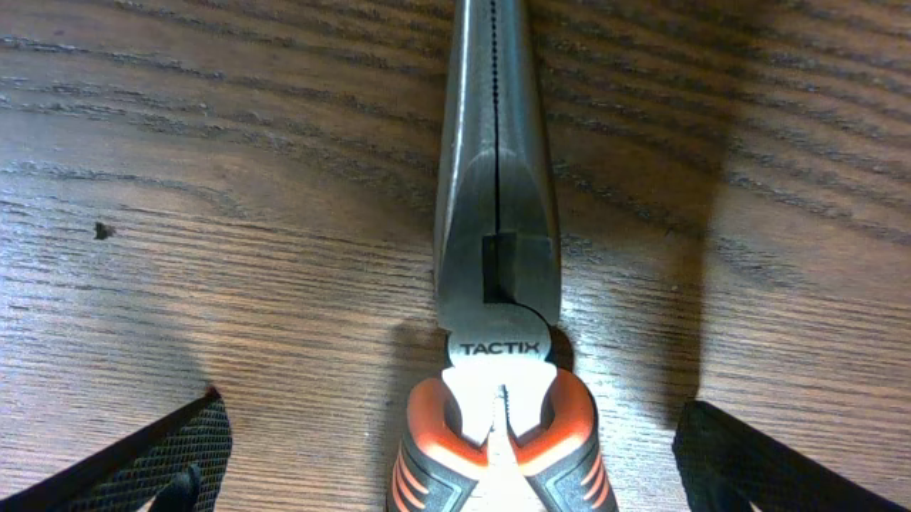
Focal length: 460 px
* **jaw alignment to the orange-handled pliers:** right: 6 mm, up: 47 mm
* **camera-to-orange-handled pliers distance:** 63 mm
